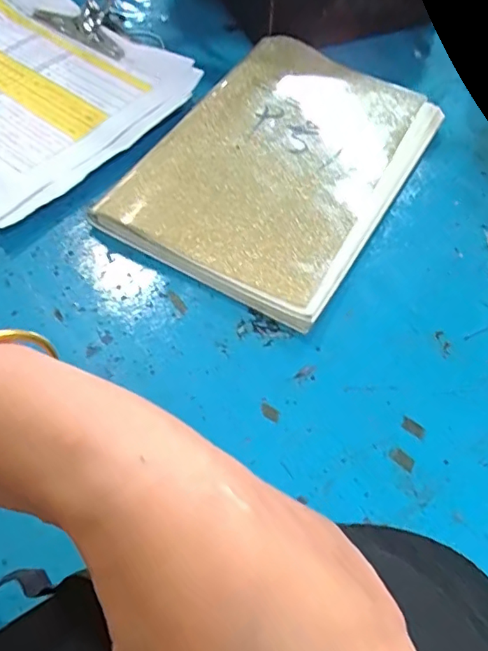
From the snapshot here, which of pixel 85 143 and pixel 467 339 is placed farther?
pixel 85 143

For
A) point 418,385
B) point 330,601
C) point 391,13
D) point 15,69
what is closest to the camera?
point 330,601

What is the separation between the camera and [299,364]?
1.043ft

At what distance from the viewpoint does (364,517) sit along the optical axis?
0.891 feet

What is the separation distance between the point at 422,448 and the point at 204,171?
239 mm

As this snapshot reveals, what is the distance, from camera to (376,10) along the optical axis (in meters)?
0.490

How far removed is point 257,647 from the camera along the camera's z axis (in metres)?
0.110

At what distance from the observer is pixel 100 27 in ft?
1.579

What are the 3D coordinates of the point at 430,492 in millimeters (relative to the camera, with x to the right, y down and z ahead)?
(101, 91, 279)

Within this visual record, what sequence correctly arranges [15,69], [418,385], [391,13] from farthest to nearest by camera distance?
[391,13] > [15,69] > [418,385]

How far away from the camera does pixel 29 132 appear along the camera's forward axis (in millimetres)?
398

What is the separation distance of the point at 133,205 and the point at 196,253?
6.3cm

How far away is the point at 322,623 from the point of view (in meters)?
0.116

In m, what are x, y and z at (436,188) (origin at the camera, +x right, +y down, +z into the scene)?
(0.151, -0.107, 0.401)

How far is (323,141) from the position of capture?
0.405 metres

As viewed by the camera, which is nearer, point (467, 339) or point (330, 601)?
point (330, 601)

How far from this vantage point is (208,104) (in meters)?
0.415

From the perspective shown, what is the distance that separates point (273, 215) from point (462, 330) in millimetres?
150

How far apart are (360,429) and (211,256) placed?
151 mm

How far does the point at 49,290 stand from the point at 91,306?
3.4cm

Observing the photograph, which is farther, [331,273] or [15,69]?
[15,69]

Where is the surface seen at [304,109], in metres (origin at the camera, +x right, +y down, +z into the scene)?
(0.050, -0.176, 0.418)

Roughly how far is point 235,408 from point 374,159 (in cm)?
22.9
